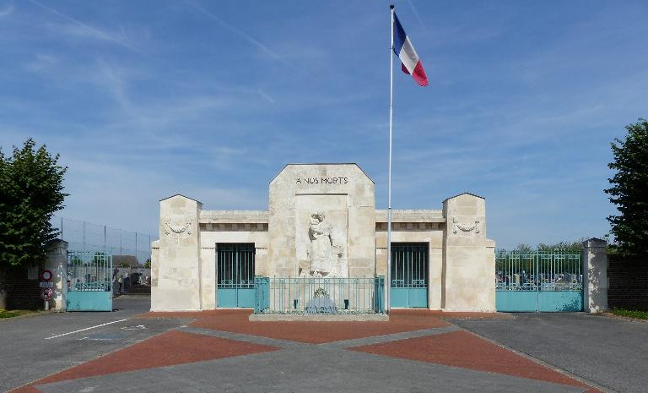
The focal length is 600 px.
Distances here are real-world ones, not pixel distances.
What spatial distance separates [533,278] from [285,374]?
14085mm

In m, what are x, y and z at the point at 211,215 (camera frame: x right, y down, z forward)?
(-4.04, 0.70, 21.41)

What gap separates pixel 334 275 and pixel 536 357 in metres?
8.60

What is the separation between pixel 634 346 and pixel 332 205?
10021 mm

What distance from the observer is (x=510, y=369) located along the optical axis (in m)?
10.0

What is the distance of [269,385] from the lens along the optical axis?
28.8ft

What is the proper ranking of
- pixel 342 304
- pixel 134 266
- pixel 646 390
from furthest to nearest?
pixel 134 266
pixel 342 304
pixel 646 390

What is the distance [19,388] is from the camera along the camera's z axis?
8.70 meters

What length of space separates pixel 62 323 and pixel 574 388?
571 inches

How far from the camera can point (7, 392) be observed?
8422 millimetres

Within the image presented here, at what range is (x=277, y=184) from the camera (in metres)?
20.2

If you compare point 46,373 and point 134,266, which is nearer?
point 46,373

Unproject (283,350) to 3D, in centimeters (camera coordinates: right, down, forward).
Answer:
(-80, 306, 1188)

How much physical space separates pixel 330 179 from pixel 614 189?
975cm

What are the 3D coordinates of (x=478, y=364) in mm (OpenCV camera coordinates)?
(2719, 2948, 10469)

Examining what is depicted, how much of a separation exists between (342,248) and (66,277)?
34.1ft

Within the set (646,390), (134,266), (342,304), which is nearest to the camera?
(646,390)

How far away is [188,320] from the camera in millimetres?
17984

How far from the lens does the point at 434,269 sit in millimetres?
21078

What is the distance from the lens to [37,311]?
21.2 meters

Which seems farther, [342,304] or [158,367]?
[342,304]

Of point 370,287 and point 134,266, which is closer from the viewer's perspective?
point 370,287

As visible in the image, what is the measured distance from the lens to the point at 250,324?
53.4 feet
